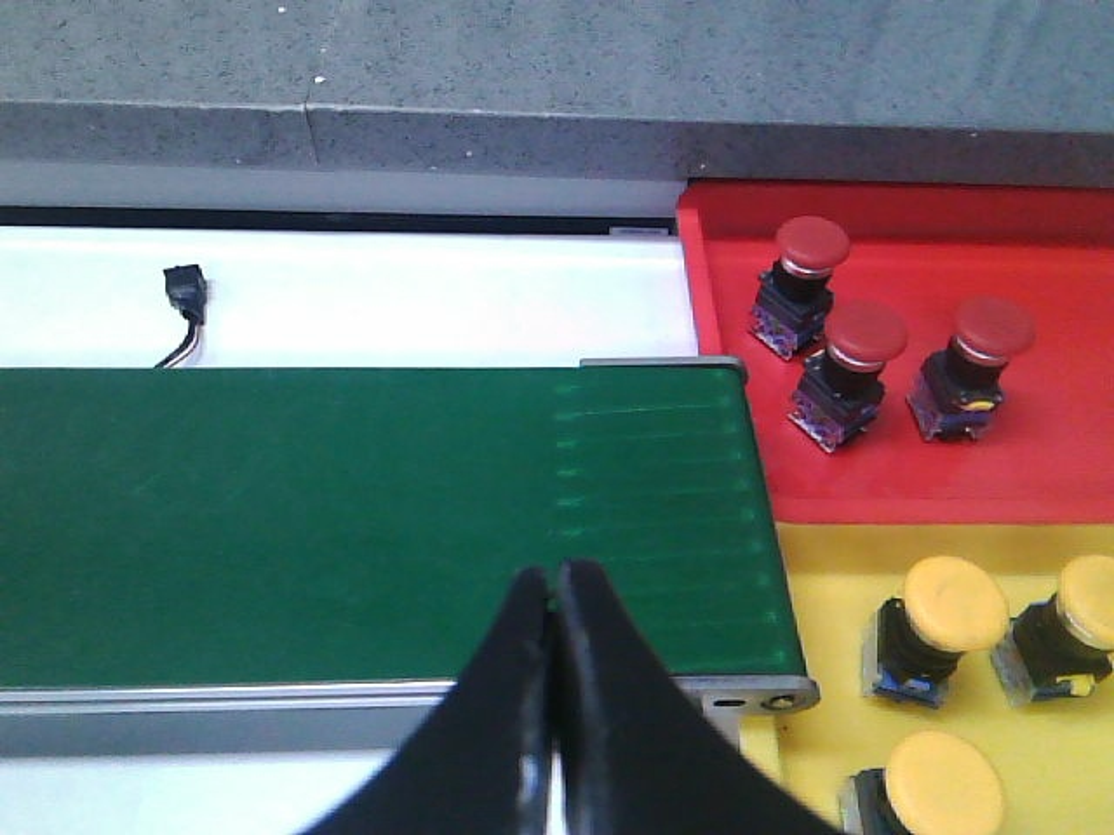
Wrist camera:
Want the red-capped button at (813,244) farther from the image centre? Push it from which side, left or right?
left
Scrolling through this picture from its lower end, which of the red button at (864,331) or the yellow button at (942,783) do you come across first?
the yellow button
